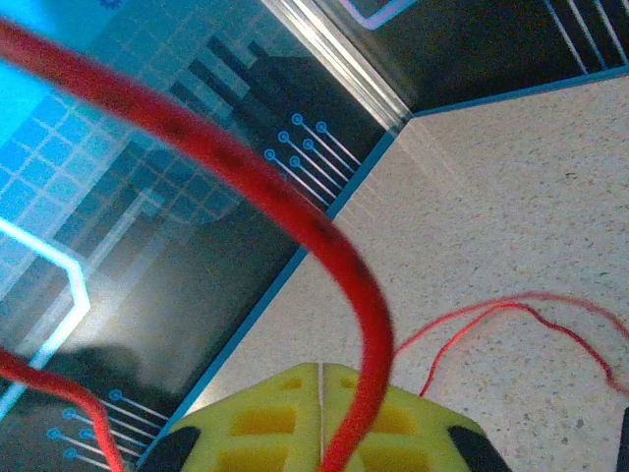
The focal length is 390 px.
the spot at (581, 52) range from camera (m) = 0.363
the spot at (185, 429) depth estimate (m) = 0.063
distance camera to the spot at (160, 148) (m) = 0.557
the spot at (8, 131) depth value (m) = 0.492
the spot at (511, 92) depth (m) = 0.455
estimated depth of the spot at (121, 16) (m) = 0.514
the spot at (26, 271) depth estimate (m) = 0.525
